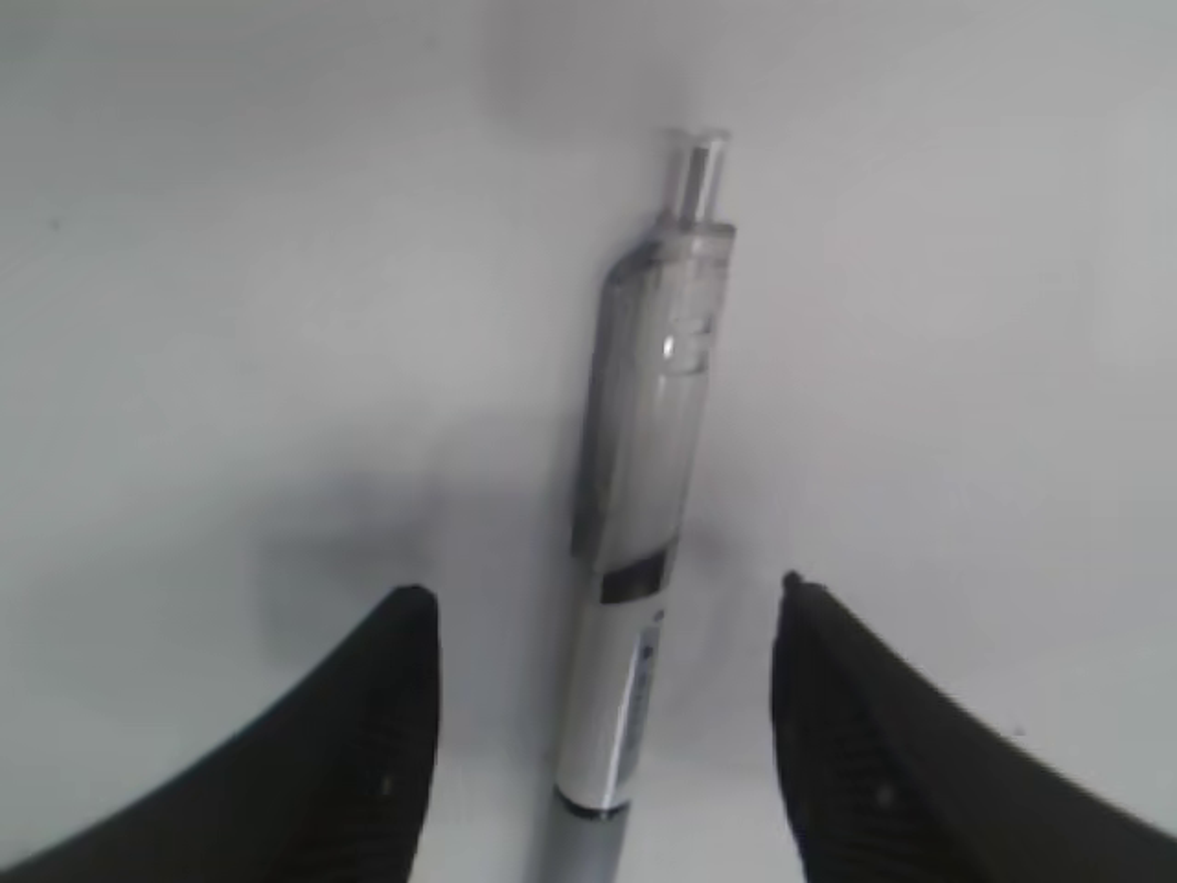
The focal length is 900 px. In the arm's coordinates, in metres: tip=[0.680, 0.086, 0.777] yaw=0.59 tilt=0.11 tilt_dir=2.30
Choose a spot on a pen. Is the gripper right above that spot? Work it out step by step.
Pen: pixel (650, 499)
Going straight down, the gripper lands at: (606, 641)
Offset right in the picture ≈ 0.005 m
Offset up in the picture ≈ 0.021 m
Picture right, in the arm's axes = (cos(yaw), sin(yaw)) = (cos(0.59), sin(0.59)) = (0.831, 0.556)
Picture up, in the arm's axes = (-sin(yaw), cos(yaw)) = (-0.556, 0.831)
Move = offset right * picture right + offset up * picture up = 0.005 * (0.831, 0.556) + 0.021 * (-0.556, 0.831) = (-0.008, 0.020) m
Target = tip + move = (0.680, 0.086) + (-0.008, 0.020) = (0.672, 0.106) m
Length of the move = sqrt((-0.008)^2 + 0.020^2) = 0.022 m
Lined up (within 0.02 m)? 0.022 >= 0.02, so no
